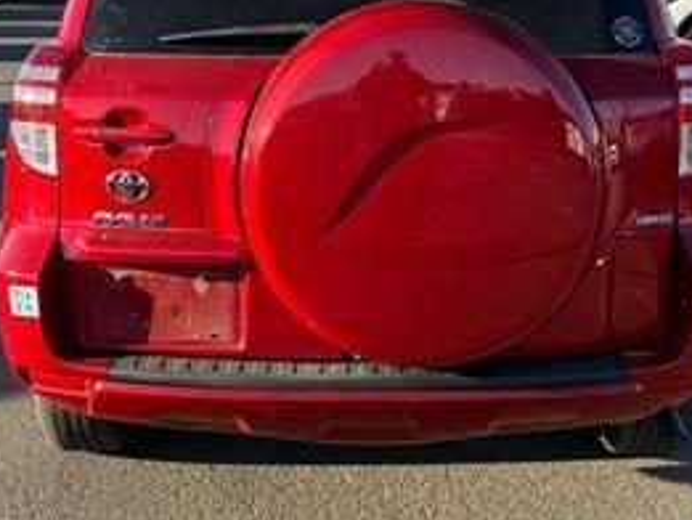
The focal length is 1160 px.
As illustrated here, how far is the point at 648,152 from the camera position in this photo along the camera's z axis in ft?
9.59

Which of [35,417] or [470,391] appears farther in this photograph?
[35,417]

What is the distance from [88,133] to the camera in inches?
114

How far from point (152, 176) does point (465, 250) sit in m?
0.80

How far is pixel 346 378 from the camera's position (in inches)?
114

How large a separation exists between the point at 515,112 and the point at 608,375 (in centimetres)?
77

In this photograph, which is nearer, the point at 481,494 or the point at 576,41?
the point at 576,41

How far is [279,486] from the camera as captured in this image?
3.62 m

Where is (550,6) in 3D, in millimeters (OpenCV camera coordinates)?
(541, -672, 3039)

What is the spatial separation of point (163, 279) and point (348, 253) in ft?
1.79

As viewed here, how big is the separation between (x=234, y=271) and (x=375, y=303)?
39 centimetres

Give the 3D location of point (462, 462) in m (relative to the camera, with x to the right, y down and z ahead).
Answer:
(0.37, 0.63, 3.77)

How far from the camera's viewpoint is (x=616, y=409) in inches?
117

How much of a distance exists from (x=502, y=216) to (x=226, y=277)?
720 mm

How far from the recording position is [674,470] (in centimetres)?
376

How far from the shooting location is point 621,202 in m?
2.91

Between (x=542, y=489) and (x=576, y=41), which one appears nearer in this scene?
(x=576, y=41)

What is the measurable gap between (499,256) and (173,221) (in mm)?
813

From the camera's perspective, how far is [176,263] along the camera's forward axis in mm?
2927

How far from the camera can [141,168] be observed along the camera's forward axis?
2885mm

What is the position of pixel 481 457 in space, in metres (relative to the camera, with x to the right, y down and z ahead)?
(0.43, 0.62, 3.80)
